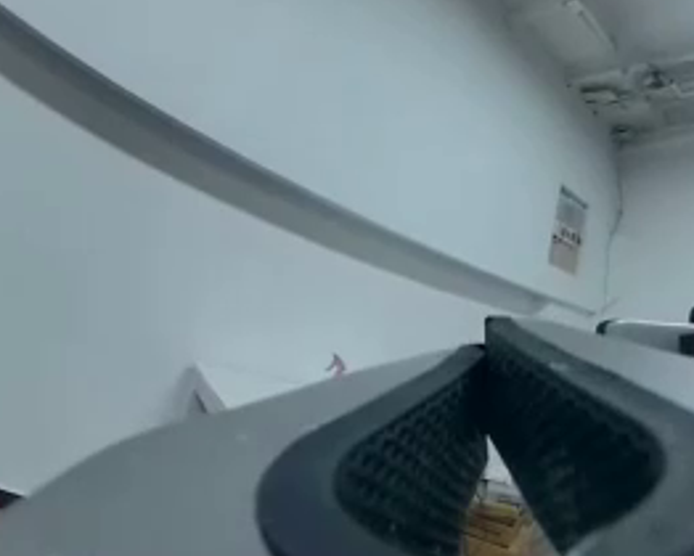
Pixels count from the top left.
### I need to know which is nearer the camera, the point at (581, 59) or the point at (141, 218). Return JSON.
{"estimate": "point at (141, 218)"}

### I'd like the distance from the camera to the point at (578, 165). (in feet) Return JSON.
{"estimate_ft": 8}

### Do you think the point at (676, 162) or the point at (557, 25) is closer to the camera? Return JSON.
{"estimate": "point at (557, 25)"}

